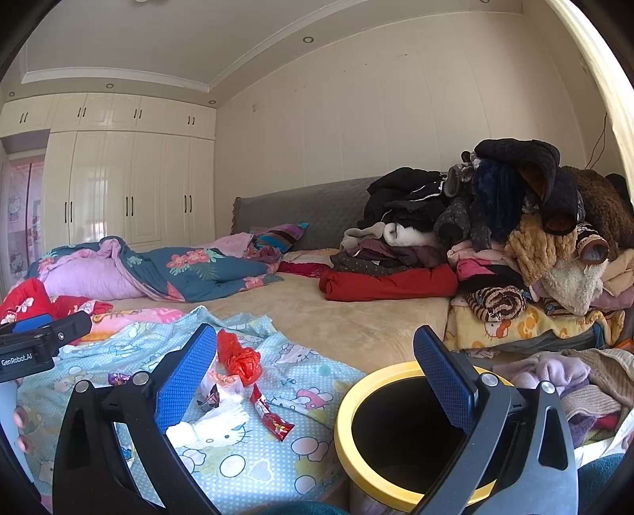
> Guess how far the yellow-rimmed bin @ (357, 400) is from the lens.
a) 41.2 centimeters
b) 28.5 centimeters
b
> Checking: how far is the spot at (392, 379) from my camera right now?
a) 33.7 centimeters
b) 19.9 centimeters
a
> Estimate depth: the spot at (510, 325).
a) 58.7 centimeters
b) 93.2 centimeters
a
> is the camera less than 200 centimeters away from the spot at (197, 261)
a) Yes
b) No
a
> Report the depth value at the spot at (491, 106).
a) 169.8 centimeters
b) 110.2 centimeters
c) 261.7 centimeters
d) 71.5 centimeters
b
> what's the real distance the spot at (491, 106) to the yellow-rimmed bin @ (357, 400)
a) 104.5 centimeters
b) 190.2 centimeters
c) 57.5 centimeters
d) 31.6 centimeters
b
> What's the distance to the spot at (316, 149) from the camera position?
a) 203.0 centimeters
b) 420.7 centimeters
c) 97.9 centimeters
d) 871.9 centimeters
a
